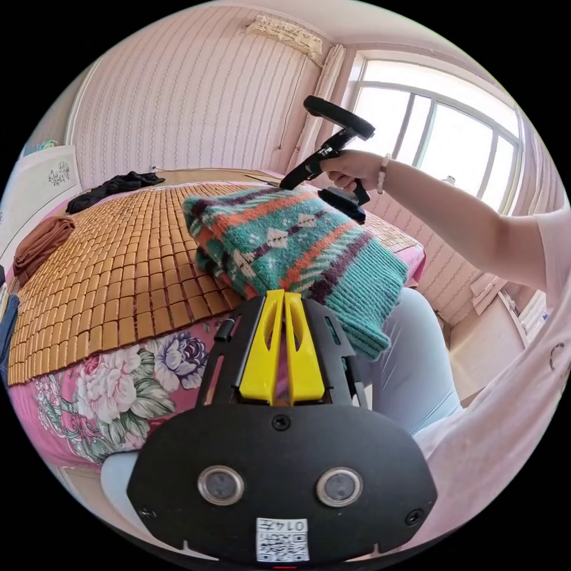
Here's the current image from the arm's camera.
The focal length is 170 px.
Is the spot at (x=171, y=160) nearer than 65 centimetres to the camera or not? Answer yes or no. No.
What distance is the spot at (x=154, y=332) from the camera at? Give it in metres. 0.18 metres.
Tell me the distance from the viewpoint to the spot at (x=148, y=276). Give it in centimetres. 25 centimetres.
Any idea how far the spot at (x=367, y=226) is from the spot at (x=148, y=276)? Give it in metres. 0.95 metres.
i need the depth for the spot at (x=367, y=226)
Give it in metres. 0.81 metres.
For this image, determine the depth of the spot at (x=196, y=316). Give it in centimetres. 22 centimetres.
